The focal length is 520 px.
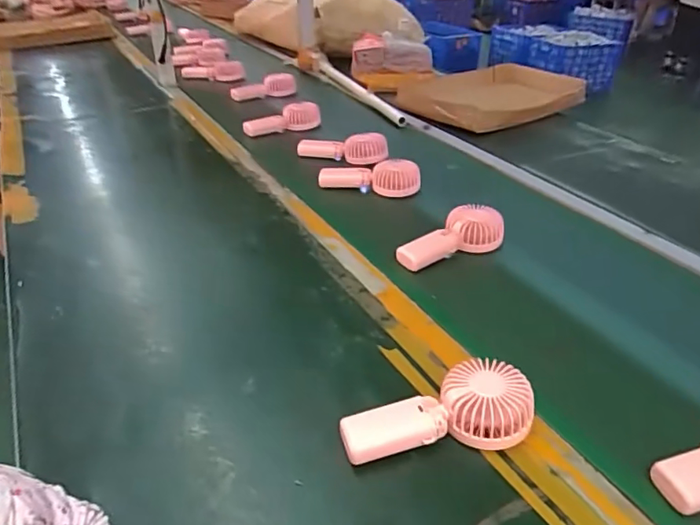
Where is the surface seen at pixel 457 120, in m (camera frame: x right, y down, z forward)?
(0.254, -0.334, 1.211)

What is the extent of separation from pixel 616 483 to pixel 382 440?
21.5 cm

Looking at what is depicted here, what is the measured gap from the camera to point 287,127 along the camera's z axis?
1.19m

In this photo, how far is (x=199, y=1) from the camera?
248.2 centimetres

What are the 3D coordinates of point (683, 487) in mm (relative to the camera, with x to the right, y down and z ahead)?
(287, 194, 433)

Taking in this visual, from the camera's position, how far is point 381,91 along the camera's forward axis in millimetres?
1448

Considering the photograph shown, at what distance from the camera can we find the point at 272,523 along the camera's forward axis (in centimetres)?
42.4

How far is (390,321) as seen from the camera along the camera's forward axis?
0.63 m

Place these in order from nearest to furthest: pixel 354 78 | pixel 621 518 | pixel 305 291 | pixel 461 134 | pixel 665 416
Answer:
pixel 621 518 < pixel 665 416 < pixel 305 291 < pixel 461 134 < pixel 354 78

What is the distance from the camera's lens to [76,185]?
3.368ft

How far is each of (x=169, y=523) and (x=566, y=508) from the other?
1.069 feet

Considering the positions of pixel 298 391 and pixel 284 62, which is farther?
pixel 284 62

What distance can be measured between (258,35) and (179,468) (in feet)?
5.87

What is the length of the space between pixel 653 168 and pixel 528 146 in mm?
267

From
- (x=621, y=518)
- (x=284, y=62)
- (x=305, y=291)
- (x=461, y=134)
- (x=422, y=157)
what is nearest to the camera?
(x=621, y=518)

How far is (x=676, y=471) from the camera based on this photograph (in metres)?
0.44

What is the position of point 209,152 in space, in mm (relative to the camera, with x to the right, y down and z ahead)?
(-288, -228, 1087)

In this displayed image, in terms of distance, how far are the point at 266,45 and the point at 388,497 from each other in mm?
1788

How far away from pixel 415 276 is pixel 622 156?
0.67 meters

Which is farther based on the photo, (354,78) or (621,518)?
(354,78)

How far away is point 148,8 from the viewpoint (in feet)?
4.30

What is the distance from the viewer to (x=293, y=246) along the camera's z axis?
78.6 cm

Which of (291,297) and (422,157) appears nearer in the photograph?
(291,297)
